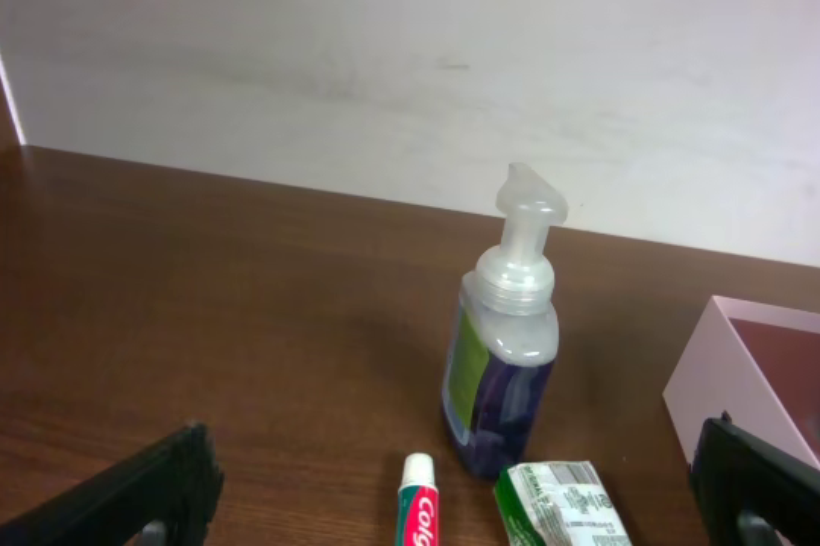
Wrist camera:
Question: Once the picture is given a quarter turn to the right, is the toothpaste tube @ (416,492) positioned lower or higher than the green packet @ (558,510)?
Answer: higher

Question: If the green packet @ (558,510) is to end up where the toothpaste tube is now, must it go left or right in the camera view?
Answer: left

